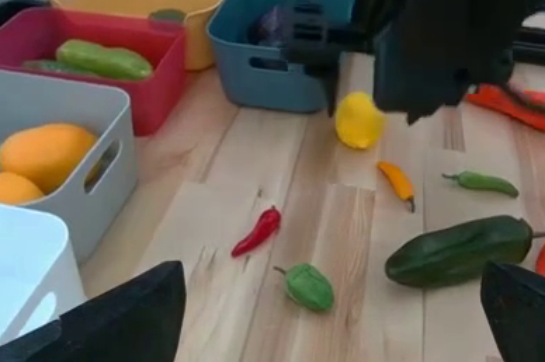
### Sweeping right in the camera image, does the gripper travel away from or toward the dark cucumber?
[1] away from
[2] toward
2

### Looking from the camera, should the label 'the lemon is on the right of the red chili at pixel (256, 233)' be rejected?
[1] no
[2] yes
1

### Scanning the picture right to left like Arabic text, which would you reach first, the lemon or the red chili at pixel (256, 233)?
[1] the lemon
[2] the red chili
1

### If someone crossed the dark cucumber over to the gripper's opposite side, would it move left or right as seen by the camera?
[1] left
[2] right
1

